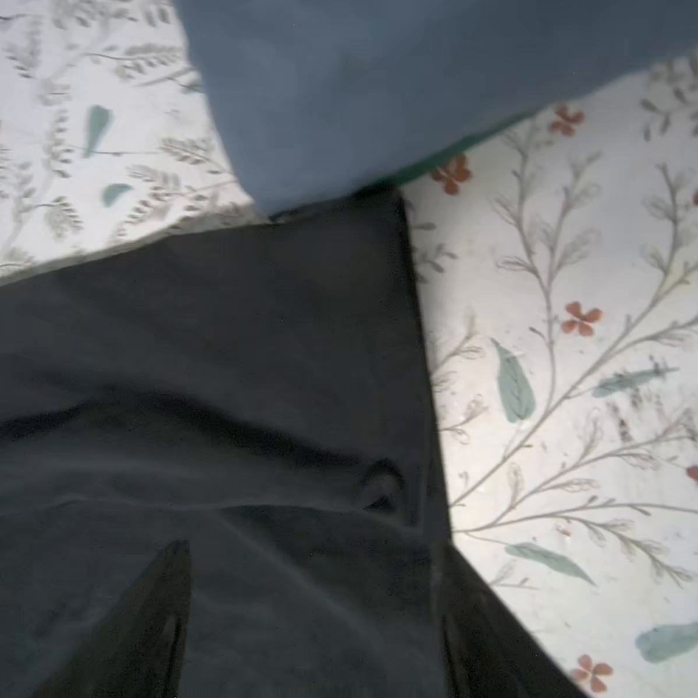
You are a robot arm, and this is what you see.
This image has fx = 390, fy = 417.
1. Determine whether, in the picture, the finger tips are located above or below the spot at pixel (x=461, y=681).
Above.
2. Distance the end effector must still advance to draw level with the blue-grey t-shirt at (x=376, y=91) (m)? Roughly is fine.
Approximately 0.09 m.
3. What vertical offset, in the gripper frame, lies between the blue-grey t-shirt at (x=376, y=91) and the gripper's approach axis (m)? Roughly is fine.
0.10 m up.
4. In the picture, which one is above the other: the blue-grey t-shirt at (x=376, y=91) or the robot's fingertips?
The blue-grey t-shirt at (x=376, y=91).
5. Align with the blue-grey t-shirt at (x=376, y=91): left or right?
Right.
